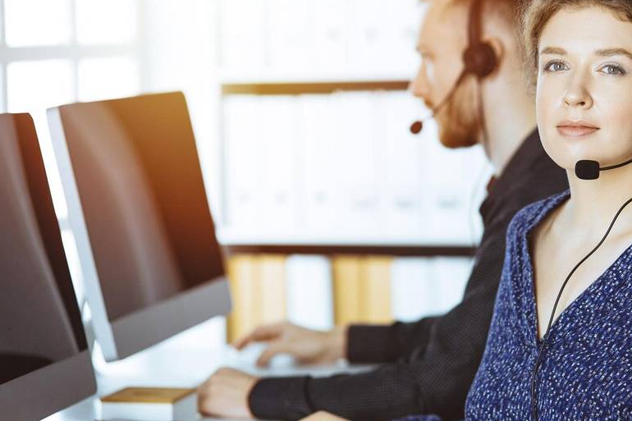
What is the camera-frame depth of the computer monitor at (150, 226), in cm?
251.3
